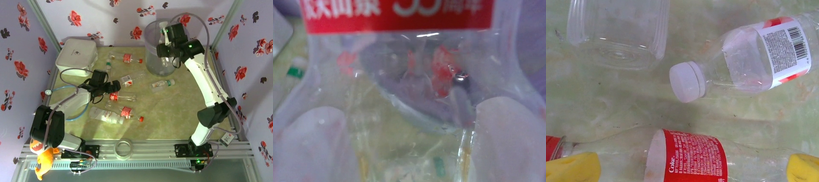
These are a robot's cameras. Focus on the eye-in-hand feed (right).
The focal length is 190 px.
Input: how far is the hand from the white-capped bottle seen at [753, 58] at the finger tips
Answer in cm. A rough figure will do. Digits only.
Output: 9
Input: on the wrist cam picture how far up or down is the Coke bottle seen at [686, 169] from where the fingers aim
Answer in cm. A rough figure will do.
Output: down by 3
